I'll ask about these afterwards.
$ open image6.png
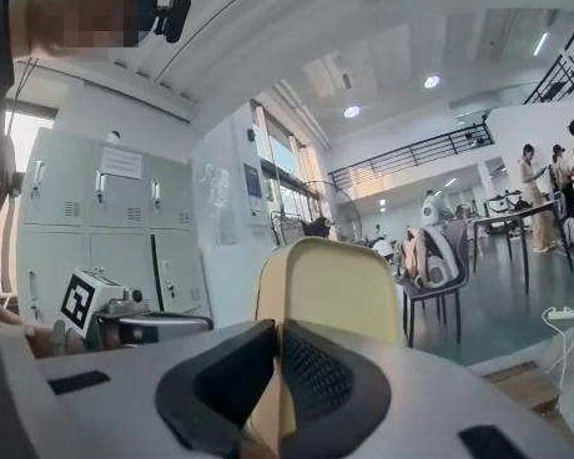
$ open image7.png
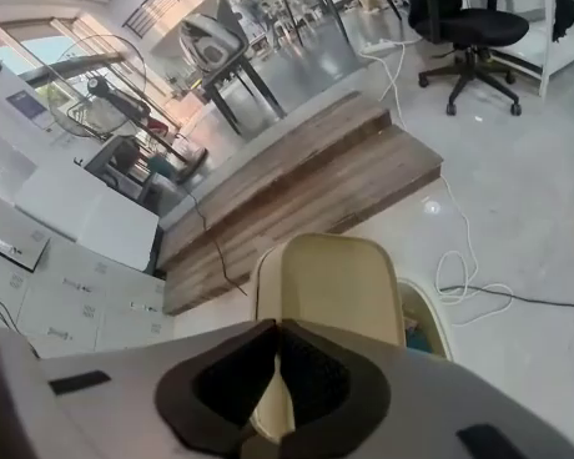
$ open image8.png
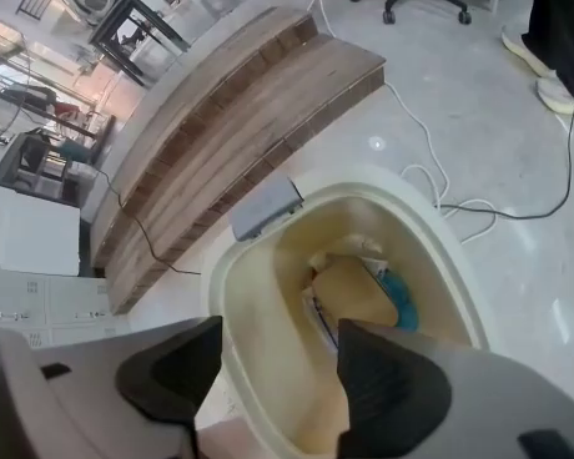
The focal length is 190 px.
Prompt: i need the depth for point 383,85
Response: 0.52 m.

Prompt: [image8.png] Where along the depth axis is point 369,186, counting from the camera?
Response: 0.12 m.

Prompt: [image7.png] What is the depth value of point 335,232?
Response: 0.79 m.

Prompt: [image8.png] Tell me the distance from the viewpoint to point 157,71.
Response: 0.71 m.

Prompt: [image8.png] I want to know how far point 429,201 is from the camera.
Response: 0.44 m.

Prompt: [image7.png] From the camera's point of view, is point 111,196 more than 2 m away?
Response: No.

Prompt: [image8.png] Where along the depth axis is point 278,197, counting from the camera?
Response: 0.14 m.

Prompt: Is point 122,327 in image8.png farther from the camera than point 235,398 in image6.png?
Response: Yes.

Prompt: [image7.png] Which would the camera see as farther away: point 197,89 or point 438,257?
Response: Point 197,89.

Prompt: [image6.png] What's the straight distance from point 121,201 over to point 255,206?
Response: 1.70 m.

